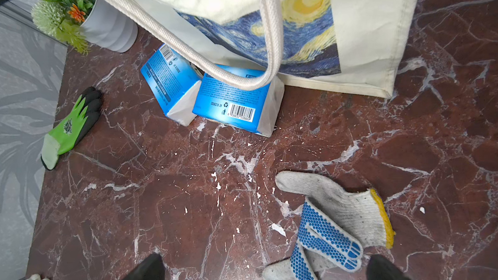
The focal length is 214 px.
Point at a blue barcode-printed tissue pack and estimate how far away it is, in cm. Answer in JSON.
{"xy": [239, 100], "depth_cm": 33.6}
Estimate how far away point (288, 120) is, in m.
0.378
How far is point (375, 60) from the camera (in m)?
0.260
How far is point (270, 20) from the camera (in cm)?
15.7
